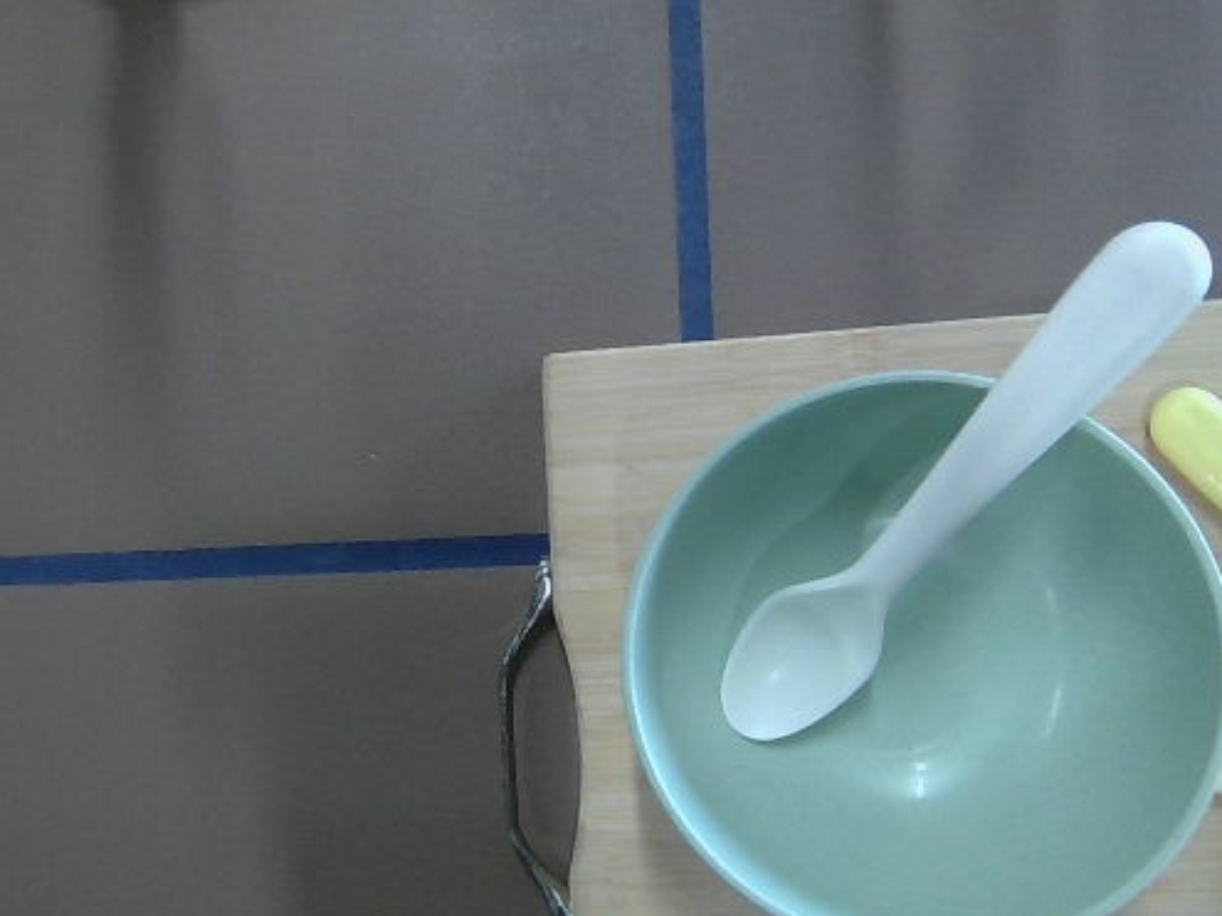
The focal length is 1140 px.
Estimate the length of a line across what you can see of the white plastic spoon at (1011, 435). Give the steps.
Real span ~ 16.0 cm
Opposite edges: (732, 725), (1200, 240)
Apparent span = sqrt((1200 - 732)**2 + (725 - 240)**2) = 674 px
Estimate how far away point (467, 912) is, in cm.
36.1
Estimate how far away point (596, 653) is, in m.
0.34
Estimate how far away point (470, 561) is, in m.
0.36
